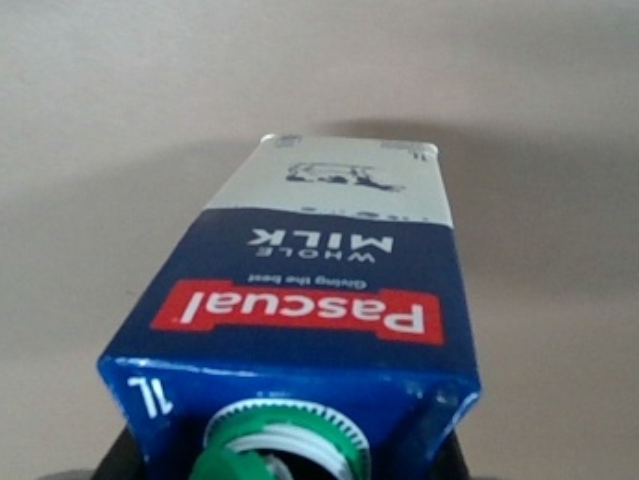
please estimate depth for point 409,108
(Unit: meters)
roughly 0.366 m
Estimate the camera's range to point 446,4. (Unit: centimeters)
roughly 34.9 cm
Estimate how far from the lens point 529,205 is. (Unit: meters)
roughly 0.378 m
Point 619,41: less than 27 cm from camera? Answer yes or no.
no
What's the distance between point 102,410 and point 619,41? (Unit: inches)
roughly 13.9 in
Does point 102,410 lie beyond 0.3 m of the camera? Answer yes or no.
yes
